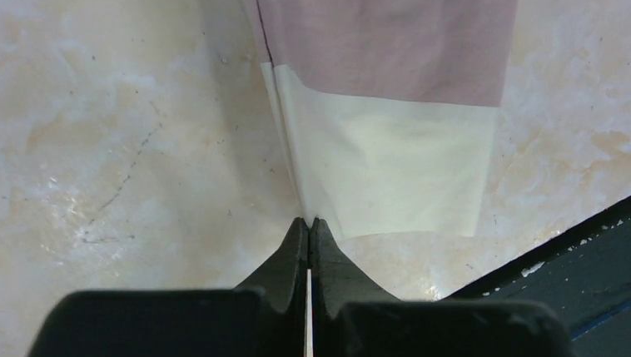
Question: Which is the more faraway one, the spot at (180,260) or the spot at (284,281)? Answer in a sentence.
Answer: The spot at (180,260) is further away.

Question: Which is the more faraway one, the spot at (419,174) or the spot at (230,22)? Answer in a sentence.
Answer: The spot at (419,174) is further away.

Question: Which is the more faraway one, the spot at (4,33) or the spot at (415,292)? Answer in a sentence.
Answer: The spot at (415,292) is further away.

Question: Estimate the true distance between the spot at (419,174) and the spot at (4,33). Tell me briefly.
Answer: About 205 millimetres, straight-line.

